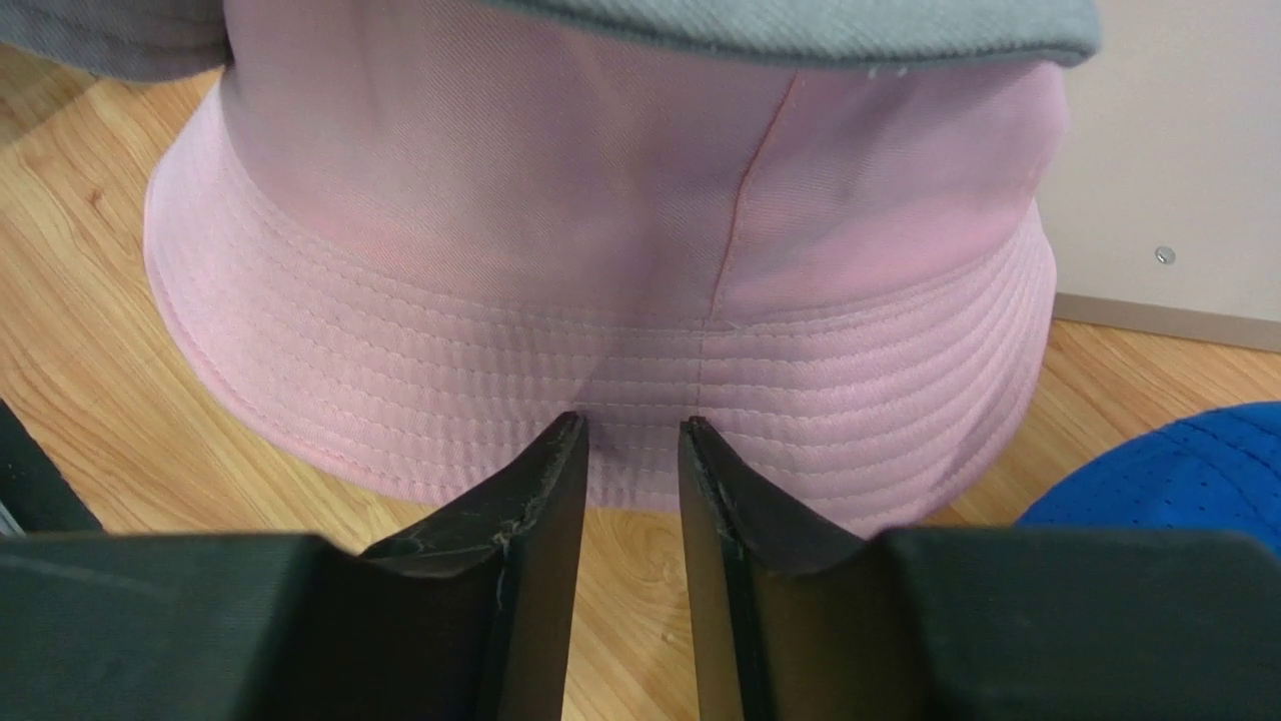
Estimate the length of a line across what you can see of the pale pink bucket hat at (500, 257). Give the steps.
Physical size ≈ 24.2 cm
Endpoints: (146, 221), (1050, 315)
Apparent size = √((1050 - 146)² + (315 - 221)²) = 909 px
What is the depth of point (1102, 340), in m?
0.298
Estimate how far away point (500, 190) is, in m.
0.118
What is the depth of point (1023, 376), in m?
0.177
